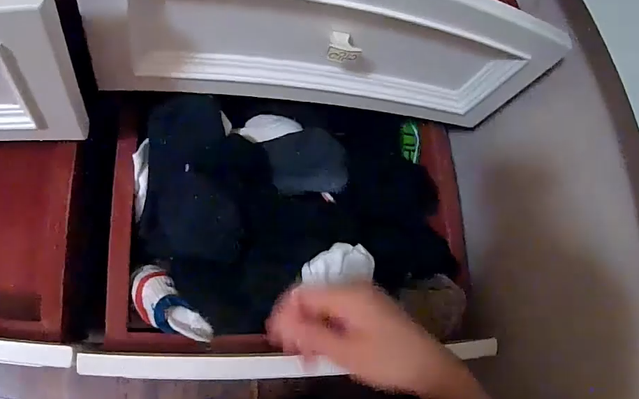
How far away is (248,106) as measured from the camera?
19.57 inches

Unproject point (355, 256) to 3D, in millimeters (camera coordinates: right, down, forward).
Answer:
(38, 57, 439)

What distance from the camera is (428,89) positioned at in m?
0.460

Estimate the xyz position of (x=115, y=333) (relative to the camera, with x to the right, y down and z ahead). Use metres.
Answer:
(-0.189, 0.127, 0.358)

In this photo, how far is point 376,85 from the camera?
451 mm

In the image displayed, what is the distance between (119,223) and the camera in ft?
1.301

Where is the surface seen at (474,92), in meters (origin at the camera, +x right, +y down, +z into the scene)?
(0.182, -0.121, 0.460)

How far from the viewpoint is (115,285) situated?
1.238 ft

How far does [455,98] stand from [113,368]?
0.451m

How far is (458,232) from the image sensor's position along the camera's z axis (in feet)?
1.761

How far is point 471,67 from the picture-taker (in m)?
0.428

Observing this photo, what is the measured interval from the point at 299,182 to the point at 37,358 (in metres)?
0.328

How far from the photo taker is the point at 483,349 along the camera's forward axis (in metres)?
0.448

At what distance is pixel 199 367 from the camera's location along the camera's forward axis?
0.342 meters
